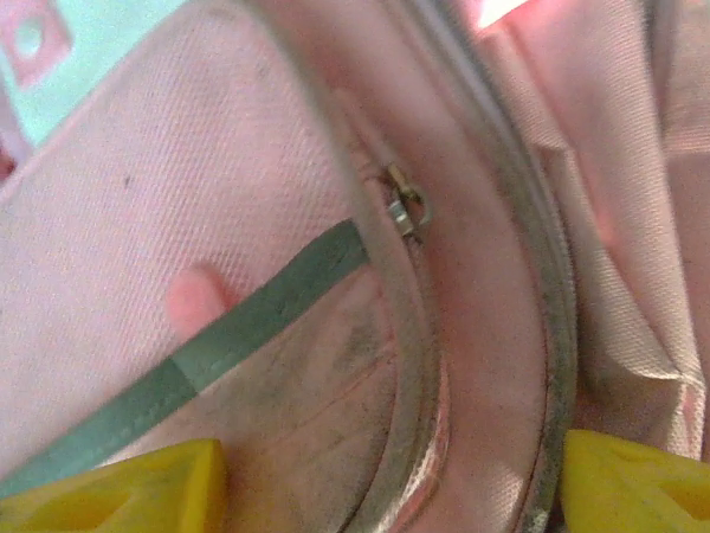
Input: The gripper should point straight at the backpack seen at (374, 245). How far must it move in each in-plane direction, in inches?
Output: About 0.1 in to the left and 1.6 in up.
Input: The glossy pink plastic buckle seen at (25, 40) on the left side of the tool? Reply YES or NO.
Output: YES
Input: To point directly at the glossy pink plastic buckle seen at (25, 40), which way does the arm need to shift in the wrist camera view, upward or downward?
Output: It's up.
